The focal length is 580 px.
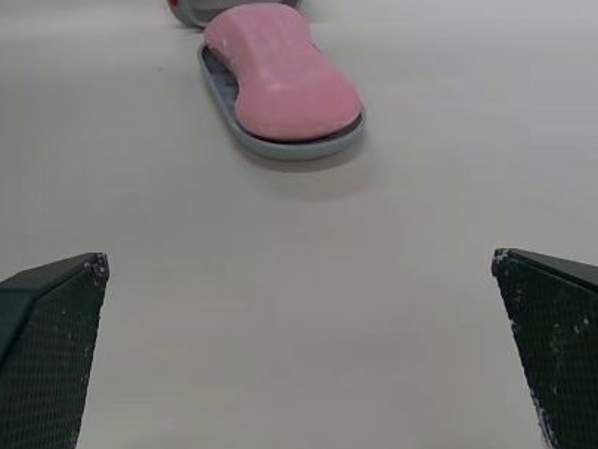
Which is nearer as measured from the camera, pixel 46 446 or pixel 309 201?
pixel 46 446

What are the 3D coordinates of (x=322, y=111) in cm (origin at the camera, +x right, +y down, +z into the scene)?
(0.9, -4.3, 22.0)

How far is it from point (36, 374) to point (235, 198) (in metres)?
0.141

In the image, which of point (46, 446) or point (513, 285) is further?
point (513, 285)

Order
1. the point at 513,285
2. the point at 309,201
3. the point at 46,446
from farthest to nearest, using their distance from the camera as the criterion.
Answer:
the point at 309,201 > the point at 513,285 > the point at 46,446

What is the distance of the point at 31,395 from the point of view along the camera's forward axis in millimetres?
67

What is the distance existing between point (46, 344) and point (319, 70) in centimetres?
18.5

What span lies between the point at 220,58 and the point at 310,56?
4.5cm

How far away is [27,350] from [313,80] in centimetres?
18.1

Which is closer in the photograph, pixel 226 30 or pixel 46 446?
pixel 46 446

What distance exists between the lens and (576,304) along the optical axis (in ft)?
0.270

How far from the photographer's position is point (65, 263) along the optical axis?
91 millimetres

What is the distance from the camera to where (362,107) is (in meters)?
0.239

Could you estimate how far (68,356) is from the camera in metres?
0.081

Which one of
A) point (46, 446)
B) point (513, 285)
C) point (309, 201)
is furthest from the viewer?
point (309, 201)

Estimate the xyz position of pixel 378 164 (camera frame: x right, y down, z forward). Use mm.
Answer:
(30, -23, 223)

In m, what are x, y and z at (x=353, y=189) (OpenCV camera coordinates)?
(0.020, -0.013, 0.212)

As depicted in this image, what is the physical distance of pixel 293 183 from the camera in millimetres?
213

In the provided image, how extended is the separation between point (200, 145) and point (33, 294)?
163 mm

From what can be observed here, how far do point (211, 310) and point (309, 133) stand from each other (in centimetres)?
8.4

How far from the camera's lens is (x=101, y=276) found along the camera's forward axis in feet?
0.323

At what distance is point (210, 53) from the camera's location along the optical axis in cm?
27.1

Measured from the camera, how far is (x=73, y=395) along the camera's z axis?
0.269 ft
